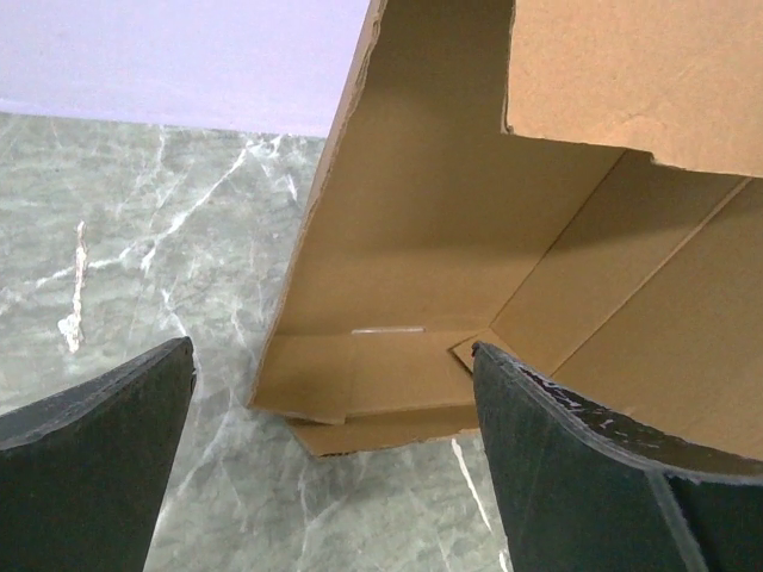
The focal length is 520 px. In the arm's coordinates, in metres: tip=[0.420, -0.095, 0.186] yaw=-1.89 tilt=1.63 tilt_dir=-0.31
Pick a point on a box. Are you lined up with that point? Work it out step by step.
Box: at (583, 209)
Where the gripper would land if lowered vertically: (245, 530)
Error right in the picture ≈ 0.164 m
Error up in the picture ≈ 0.163 m
Picture right, in the arm's axes = (cos(yaw), sin(yaw)) = (cos(-1.89), sin(-1.89)) = (-0.314, -0.949)
Picture up, in the arm's axes = (-sin(yaw), cos(yaw)) = (0.949, -0.314)
Move = error right * picture right + error up * picture up = 0.164 * (-0.314, -0.949) + 0.163 * (0.949, -0.314) = (0.103, -0.207) m
Target = tip + move = (0.420, -0.095) + (0.103, -0.207) = (0.523, -0.302) m
Length of the move = sqrt(0.103^2 + (-0.207)^2) = 0.231 m
Lined up (within 0.02 m)? 0.231 >= 0.02, so no
